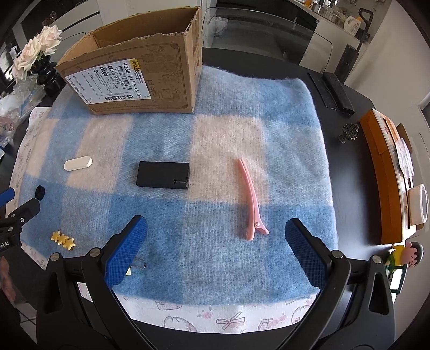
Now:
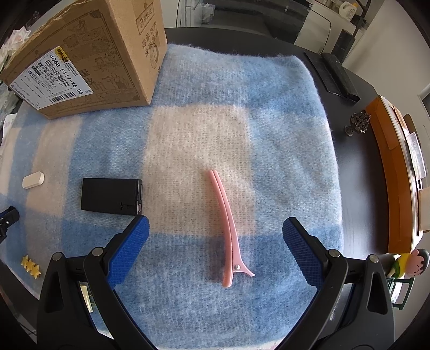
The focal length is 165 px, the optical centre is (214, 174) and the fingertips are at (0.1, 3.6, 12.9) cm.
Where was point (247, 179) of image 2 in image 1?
[263, 167]
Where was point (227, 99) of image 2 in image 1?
[249, 113]
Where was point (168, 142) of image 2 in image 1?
[209, 140]
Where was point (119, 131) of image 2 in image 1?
[170, 129]
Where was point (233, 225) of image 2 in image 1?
[254, 196]
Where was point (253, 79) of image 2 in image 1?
[266, 98]
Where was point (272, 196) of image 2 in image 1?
[279, 179]
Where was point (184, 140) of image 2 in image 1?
[220, 139]
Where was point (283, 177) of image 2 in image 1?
[287, 167]
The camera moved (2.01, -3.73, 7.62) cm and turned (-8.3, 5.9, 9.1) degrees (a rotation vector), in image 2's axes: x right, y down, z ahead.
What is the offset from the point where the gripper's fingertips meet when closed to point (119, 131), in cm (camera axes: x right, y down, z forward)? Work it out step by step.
In image 1: (170, 129)
Lens distortion: too large to triangulate
Depth by eye ~ 15.2 cm
Right of the camera ~ -10.2 cm
Down from the camera ~ -4.7 cm
Offset = (right, down, depth) - fingertips = (-10.2, -4.7, 15.2) - (0.1, 3.6, 12.9) = (-10.3, -8.3, 2.3) cm
Between the fingers? no
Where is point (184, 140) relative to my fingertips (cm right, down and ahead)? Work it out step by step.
In image 1: (220, 139)
Lens distortion: too large to triangulate
Depth by eye ~ 15.3 cm
Right of the camera = (x - centre x) * depth / focal length = (184 - 214) * 15.3 / 165 = -2.8 cm
Down from the camera = (y - centre y) * depth / focal length = (140 - 174) * 15.3 / 165 = -3.2 cm
Offset = (right, down, depth) - fingertips = (-2.8, -3.2, 15.3) - (0.1, 3.6, 12.9) = (-2.9, -6.8, 2.4) cm
Between the fingers? no
